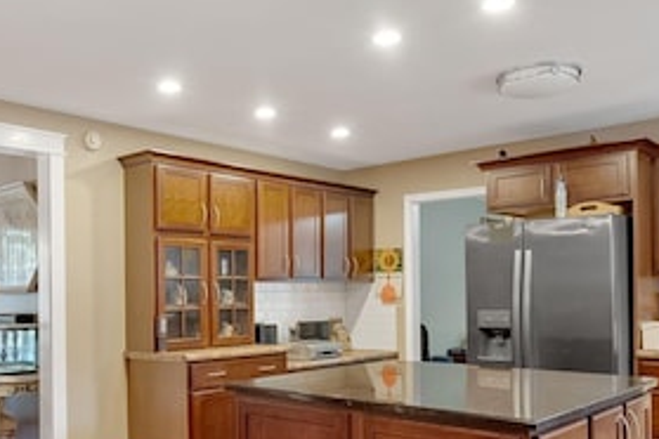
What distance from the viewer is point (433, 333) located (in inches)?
320

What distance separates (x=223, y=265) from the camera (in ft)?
16.0

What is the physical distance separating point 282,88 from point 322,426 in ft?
6.90

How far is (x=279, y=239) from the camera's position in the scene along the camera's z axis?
5312mm

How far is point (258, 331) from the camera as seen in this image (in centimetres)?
526

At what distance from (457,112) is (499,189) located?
843mm

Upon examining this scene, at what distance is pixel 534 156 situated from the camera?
5012 mm

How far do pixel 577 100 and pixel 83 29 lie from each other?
292 centimetres

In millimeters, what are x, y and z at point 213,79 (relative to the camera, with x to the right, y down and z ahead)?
(-632, -735, 3741)

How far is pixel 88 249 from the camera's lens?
168 inches

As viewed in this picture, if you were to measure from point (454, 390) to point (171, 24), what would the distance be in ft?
6.21

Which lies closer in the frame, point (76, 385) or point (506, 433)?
point (506, 433)

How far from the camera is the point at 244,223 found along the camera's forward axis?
197 inches

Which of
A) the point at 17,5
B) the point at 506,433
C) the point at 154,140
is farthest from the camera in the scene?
the point at 154,140

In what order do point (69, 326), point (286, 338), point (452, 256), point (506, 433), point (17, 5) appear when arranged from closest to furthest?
point (506, 433)
point (17, 5)
point (69, 326)
point (286, 338)
point (452, 256)

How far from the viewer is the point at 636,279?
448 centimetres

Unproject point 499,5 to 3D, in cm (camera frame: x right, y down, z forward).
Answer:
(66, -84, 299)

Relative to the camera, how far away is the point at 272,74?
372cm

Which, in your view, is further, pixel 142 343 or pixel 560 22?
pixel 142 343

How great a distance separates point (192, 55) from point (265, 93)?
75 centimetres

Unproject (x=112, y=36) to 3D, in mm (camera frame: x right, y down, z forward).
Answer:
(-970, -799, 3075)

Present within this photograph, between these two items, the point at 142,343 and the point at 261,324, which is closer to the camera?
the point at 142,343

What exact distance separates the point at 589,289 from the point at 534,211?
0.83 metres
